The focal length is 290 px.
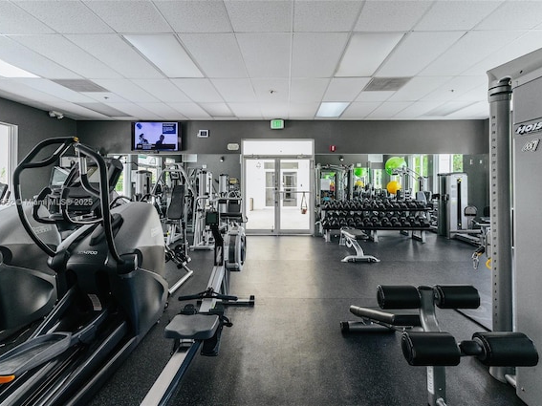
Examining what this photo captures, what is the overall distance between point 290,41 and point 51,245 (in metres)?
3.02

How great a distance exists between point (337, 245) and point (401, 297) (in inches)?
162

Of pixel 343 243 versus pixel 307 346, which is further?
pixel 343 243

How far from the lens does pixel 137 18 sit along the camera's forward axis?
2.73 meters

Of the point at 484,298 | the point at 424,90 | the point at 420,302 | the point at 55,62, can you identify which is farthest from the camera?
the point at 424,90

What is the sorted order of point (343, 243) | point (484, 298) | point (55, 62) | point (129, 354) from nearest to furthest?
1. point (129, 354)
2. point (484, 298)
3. point (55, 62)
4. point (343, 243)

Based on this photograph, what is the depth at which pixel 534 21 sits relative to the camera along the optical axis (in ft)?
8.94

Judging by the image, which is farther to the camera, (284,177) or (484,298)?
(284,177)

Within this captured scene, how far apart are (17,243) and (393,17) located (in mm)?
3697

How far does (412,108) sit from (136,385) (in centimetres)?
608

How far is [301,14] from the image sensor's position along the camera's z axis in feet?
8.67

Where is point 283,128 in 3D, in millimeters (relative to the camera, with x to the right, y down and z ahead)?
(291, -1724, 6668)

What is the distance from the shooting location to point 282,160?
680 cm

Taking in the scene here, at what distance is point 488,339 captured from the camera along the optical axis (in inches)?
46.6

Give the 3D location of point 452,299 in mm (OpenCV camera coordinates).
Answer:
(1024, 544, 1607)

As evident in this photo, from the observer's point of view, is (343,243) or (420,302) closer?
(420,302)

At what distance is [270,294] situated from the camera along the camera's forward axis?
310 centimetres

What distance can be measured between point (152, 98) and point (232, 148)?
6.77 ft

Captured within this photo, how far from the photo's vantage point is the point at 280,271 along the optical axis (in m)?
3.96

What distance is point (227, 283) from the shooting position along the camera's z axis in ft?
9.44

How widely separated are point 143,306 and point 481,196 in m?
7.37

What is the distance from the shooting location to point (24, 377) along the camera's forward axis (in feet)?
4.75

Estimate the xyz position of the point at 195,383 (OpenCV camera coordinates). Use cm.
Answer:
(-44, 106, 170)
